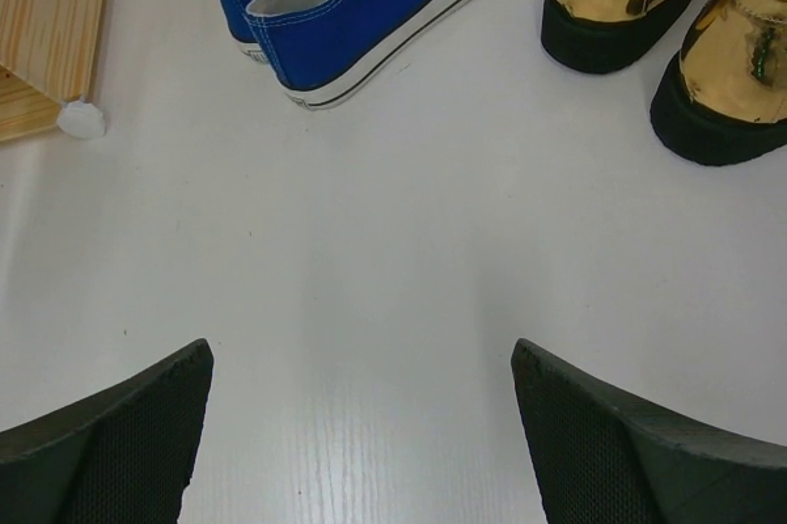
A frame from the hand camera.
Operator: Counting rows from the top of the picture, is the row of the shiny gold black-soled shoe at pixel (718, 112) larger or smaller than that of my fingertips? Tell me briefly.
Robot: The row number is smaller for the shiny gold black-soled shoe at pixel (718, 112).
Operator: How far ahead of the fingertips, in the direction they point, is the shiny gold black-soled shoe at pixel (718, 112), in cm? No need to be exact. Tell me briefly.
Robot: 15 centimeters ahead.
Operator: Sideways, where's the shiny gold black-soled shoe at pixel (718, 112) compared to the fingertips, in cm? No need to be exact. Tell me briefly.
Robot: Probably 18 centimeters to the right.
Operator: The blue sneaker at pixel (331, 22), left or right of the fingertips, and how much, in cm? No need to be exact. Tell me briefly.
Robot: Roughly 2 centimeters to the left.
